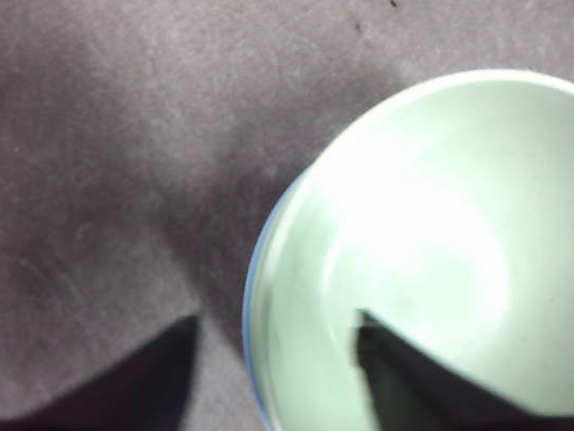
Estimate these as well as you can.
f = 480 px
depth from camera for pixel <184, 76>
Pixel <184, 76> sits about 0.218 m away.
depth from camera for pixel <432, 2>
Pixel <432, 2> sits about 0.260 m away.
depth from camera for pixel <6, 353>
Pixel <6, 353> sits about 0.179 m away.
depth from camera for pixel <235, 47>
Pixel <235, 47> sits about 0.227 m away.
depth from camera for pixel <67, 12>
Pixel <67, 12> sits about 0.210 m away.
depth from camera for pixel <220, 285>
Pixel <220, 285> sits about 0.204 m away.
Taking depth into account, what's the distance between pixel <220, 285> and pixel <279, 183>?
approx 0.053 m
